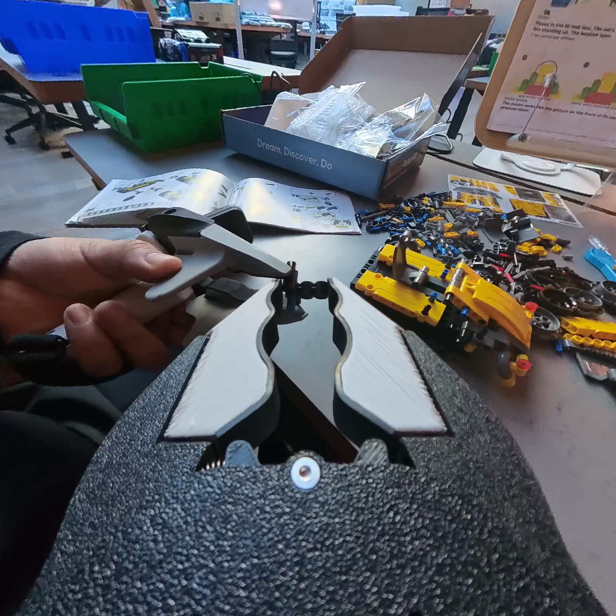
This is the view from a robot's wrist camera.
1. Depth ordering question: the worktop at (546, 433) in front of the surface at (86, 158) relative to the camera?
yes
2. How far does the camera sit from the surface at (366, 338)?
roughly 9.3 cm
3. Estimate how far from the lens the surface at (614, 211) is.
roughly 43.0 cm
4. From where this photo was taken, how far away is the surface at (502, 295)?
roughly 20.1 cm
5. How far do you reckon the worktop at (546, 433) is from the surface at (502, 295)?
roughly 10.0 cm
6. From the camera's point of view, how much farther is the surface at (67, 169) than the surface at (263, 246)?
roughly 170.7 cm
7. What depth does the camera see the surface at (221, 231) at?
roughly 15.1 cm
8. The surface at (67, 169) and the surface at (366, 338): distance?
roughly 291.0 cm
